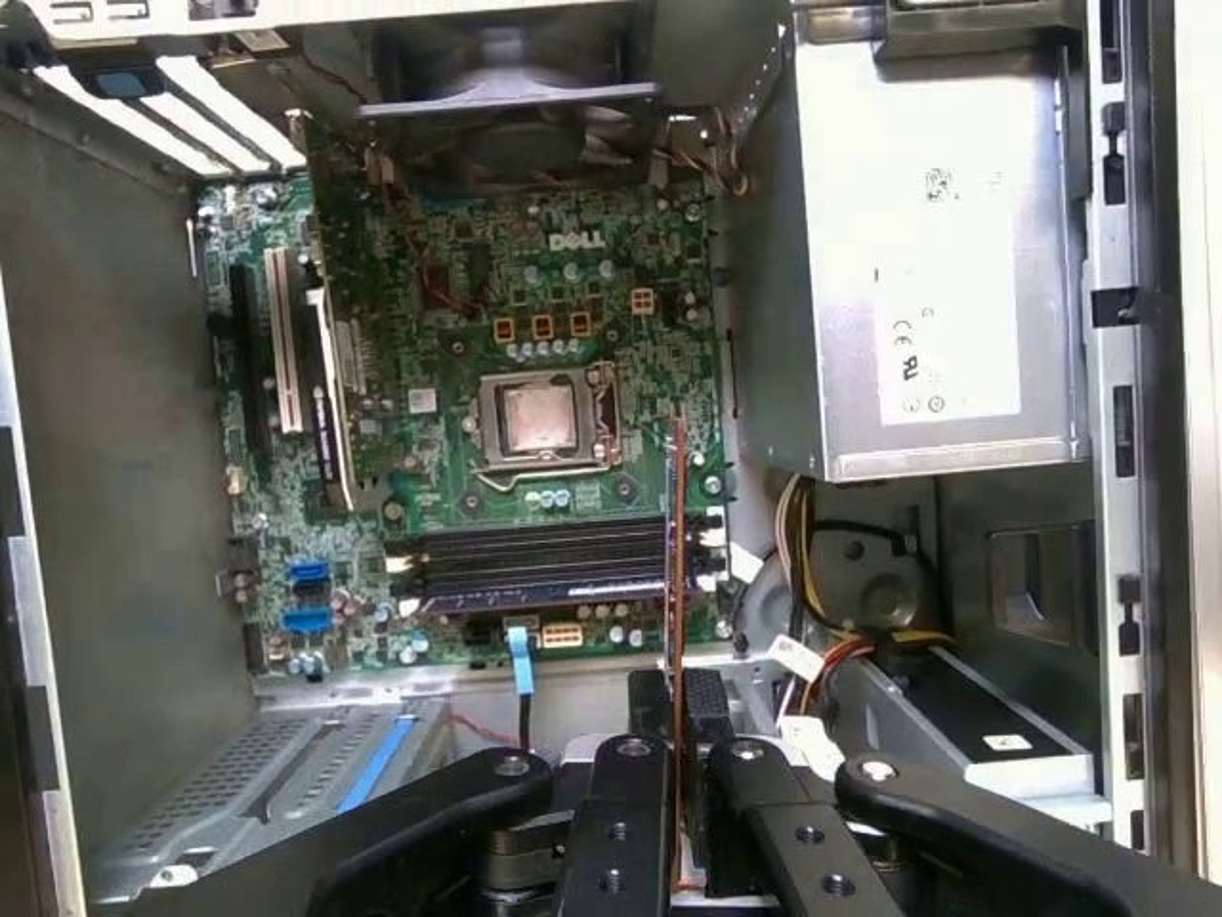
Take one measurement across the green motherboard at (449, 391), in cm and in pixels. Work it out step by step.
Physical size ~ 24.5 cm
Edge pixels: (220, 410), (718, 370)
Apparent size = sqrt((718 - 220)**2 + (410 - 370)**2) = 500 px
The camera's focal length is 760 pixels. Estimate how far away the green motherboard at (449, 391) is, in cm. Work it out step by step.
Distance = focal length * physical size / apparent size = 760 * 24.5 / 500 = 37.2 cm
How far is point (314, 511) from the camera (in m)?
0.372
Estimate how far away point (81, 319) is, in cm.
28.1
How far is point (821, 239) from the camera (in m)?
0.223
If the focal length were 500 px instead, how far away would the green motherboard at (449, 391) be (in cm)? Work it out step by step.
Distance = focal length * physical size / apparent size = 500 * 24.5 / 500 = 24.5 cm
